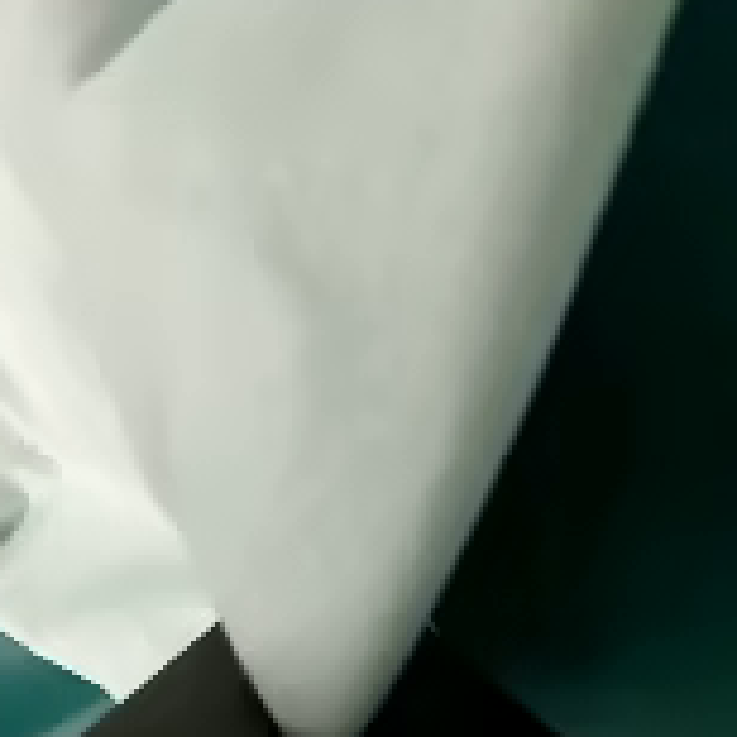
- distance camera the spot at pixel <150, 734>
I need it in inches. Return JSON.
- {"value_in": 4}
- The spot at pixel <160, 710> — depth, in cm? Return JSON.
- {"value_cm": 11}
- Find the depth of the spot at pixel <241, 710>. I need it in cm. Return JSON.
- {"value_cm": 12}
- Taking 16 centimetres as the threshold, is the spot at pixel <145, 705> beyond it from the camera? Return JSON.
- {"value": false}
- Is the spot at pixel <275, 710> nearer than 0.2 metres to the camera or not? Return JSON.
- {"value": true}
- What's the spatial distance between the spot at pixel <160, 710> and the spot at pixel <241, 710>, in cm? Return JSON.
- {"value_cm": 1}
